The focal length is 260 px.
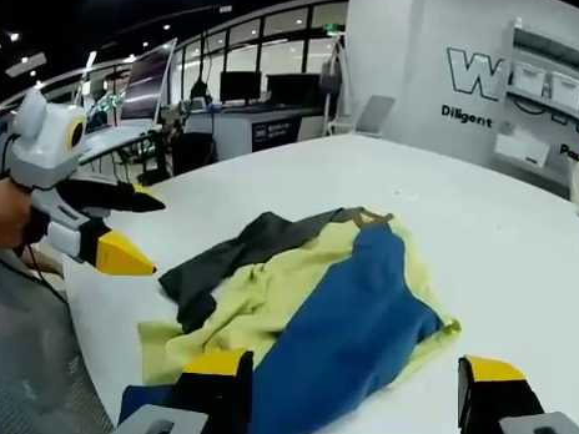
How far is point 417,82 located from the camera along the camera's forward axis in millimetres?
2183

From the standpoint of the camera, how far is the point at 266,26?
359.4cm

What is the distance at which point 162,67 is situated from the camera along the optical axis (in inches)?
22.27

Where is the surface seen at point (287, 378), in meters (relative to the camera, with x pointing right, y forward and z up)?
(-0.006, 0.166, -0.115)

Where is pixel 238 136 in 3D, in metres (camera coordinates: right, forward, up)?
(-0.471, 2.268, 0.713)

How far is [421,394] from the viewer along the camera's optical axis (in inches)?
6.22

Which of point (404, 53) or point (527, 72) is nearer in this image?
point (527, 72)

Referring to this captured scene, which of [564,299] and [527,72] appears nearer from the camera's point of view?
[564,299]

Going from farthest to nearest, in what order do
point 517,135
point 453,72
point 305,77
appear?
point 305,77 → point 453,72 → point 517,135

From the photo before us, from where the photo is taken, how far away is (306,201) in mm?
486

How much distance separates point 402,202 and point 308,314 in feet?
1.173

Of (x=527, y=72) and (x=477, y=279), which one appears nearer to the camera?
(x=477, y=279)

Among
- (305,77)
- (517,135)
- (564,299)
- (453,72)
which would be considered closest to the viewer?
(564,299)

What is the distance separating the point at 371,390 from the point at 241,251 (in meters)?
0.224

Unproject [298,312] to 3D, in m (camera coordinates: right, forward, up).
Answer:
(0.006, 0.221, -0.083)

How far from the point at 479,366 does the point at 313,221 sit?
1.105ft

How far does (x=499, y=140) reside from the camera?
4.756 feet

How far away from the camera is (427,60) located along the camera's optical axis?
2027 mm

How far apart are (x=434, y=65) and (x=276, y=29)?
106.88 inches

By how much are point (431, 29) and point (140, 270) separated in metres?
2.940

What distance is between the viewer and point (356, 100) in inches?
94.46

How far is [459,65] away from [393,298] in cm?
267.5

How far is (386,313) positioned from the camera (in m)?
0.215
